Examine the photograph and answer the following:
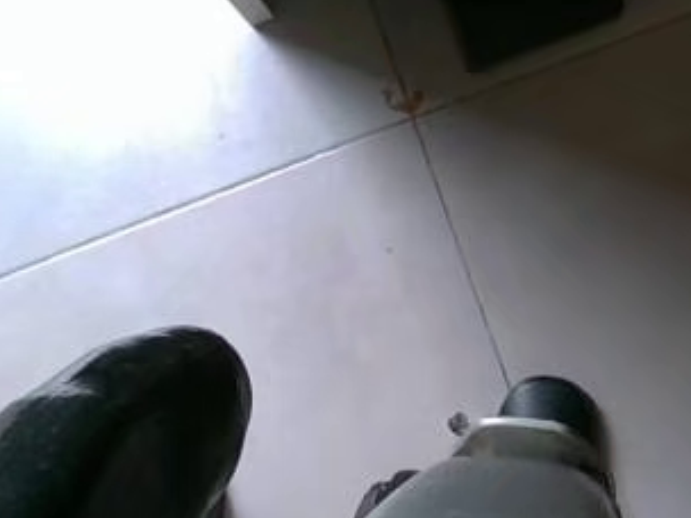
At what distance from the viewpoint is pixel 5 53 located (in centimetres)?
74.6

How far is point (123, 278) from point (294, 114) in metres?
0.176

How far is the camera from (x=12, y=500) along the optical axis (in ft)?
0.214

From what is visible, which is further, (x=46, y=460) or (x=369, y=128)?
(x=369, y=128)

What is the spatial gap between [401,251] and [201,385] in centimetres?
56.8

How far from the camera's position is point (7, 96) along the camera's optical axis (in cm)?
74.2

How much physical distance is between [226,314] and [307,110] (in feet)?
0.528

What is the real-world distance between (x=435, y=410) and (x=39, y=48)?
40.9 cm

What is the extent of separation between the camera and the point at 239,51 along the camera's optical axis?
700 millimetres

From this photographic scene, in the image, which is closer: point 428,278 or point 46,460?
point 46,460

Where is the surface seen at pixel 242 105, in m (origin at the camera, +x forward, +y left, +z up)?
(0.696, 0.074, 0.112)

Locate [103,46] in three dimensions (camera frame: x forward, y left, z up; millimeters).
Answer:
(726, 180, 159)

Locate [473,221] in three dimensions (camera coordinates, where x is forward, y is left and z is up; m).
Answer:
(0.647, -0.092, 0.026)

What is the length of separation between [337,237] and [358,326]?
66 millimetres

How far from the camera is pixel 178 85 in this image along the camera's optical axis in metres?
0.709

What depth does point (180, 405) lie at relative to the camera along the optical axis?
0.086 metres

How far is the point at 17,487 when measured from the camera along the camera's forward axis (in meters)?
0.066

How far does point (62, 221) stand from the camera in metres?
0.723

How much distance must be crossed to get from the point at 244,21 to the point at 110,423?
25.86 inches

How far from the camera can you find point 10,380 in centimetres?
72.4

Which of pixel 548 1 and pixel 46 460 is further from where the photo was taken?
pixel 548 1
